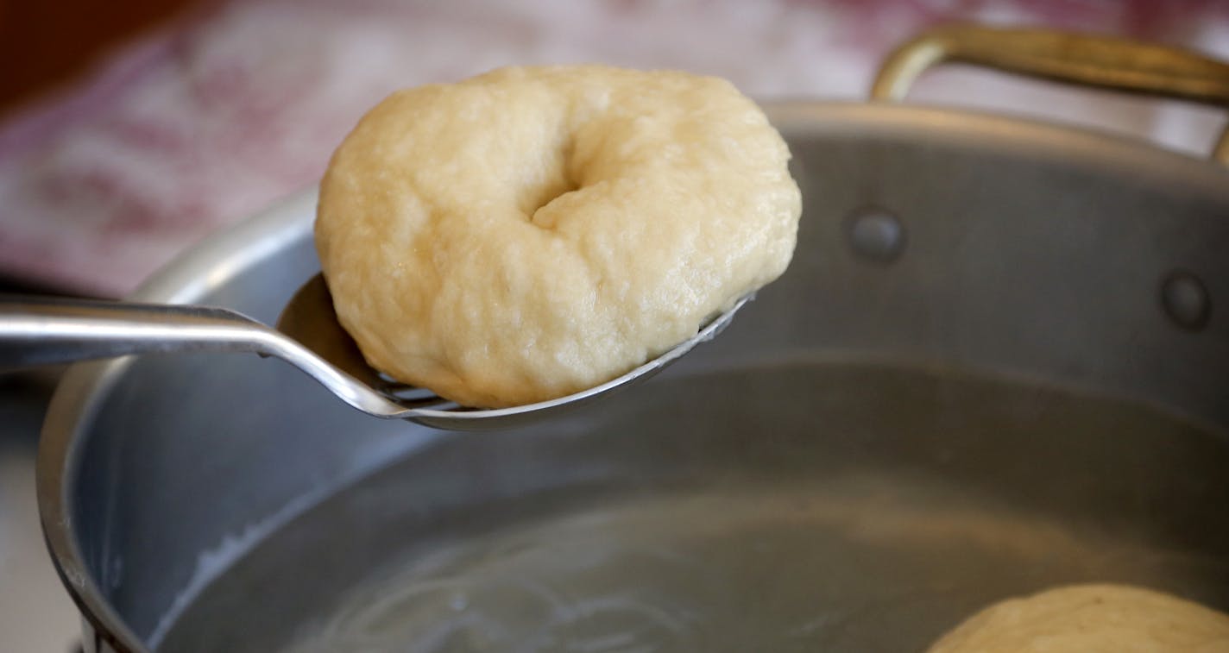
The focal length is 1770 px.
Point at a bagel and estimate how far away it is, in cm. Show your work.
Pixel: (551, 227)
Edge pixels: (322, 267), (790, 179)
Apparent size = √((790 - 322)² + (267 - 179)²) = 476 px
True size ≈ 10.2 cm
Distance from the camera = focal length · true size / apparent size = 1770 · 10.2 / 476 = 37.9 cm
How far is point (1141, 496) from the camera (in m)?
0.494
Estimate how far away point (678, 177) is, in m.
0.379
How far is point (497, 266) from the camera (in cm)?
36.8
